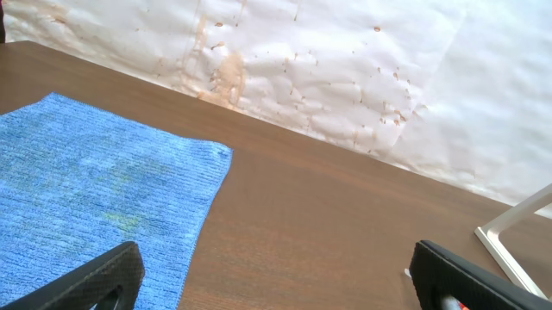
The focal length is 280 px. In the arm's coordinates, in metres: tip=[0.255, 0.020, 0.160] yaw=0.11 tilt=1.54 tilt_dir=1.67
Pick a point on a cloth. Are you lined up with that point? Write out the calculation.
Cloth: pixel (109, 182)
Spot straight below the gripper: below the image
Gap right in the image ≈ -0.154 m
Gap up in the image ≈ 0.188 m
Image right, in the arm's axes = (cos(yaw), sin(yaw)) = (cos(0.11), sin(0.11)) = (0.994, 0.110)
Image up, in the arm's axes = (-sin(yaw), cos(yaw)) = (-0.110, 0.994)
Move = gap right × image right + gap up × image up = -0.154 × (0.994, 0.110) + 0.188 × (-0.110, 0.994) = (-0.174, 0.170) m
New position = tip + move = (0.255, 0.020) + (-0.174, 0.170) = (0.081, 0.190) m
Length of the move = √((-0.174)² + 0.170²) = 0.243 m
Lined up (within 0.02 m)? 0.243 ≥ 0.02, so no
